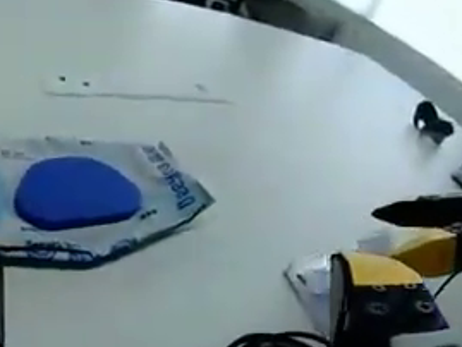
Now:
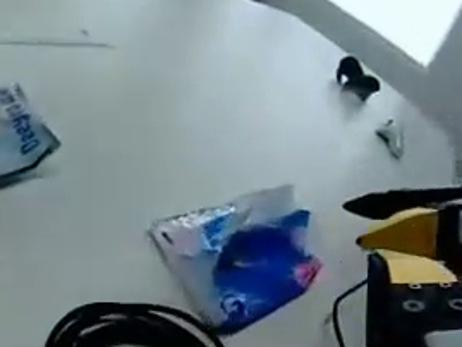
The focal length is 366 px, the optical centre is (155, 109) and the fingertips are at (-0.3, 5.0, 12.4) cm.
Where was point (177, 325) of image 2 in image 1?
out of view
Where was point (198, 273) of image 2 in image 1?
[324, 307]
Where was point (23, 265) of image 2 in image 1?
[191, 305]
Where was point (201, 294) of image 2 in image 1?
[327, 325]
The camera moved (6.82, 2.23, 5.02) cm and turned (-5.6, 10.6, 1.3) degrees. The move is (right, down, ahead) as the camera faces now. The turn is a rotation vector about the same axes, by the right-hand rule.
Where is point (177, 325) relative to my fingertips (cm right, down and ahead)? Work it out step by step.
Match in image 1: out of view, so can't triangulate
Depth by eye ≈ 20.5 cm
Right of the camera ≈ 1.4 cm
Down from the camera ≈ 13.9 cm
Offset = (right, down, depth) − fingertips = (1.4, 13.9, 20.5) − (-0.3, 5.0, 12.4) = (1.7, 8.9, 8.1) cm
Is that point where the fingertips would close? no
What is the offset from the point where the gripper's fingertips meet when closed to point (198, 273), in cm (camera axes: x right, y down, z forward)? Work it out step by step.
Match in image 1: (324, 307)
Lens distortion: too large to triangulate
Depth by eye ≈ 23.7 cm
Right of the camera ≈ 3.0 cm
Down from the camera ≈ 11.5 cm
Offset = (right, down, depth) − fingertips = (3.0, 11.5, 23.7) − (-0.3, 5.0, 12.4) = (3.3, 6.5, 11.3) cm
Is that point where the fingertips would close? no
